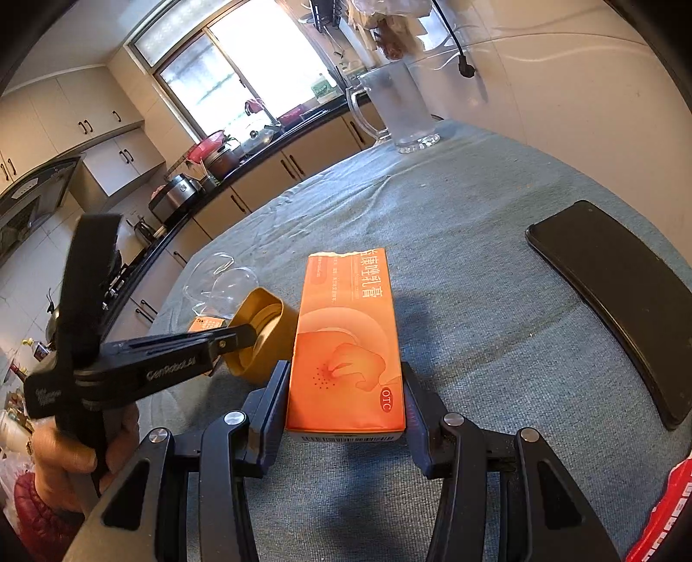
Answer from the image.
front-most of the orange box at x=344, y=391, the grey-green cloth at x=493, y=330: the orange box
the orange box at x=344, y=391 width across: 5 centimetres
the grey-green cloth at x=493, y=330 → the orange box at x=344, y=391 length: 9 centimetres
